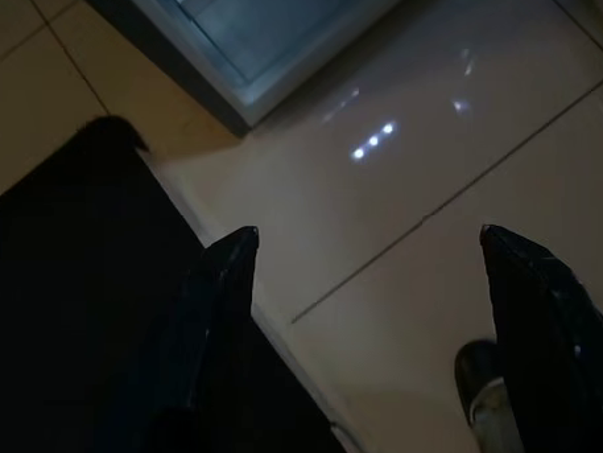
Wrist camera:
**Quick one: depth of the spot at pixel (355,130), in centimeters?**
Roughly 72.8 centimeters.

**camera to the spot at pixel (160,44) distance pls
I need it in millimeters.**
Roughly 489 millimeters.

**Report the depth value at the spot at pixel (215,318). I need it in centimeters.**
Roughly 8.1 centimeters.

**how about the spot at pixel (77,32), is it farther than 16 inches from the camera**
Yep.

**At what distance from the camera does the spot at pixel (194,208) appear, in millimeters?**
Roughly 762 millimeters.

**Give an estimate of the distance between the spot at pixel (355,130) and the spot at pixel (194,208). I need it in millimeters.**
Roughly 248 millimeters.

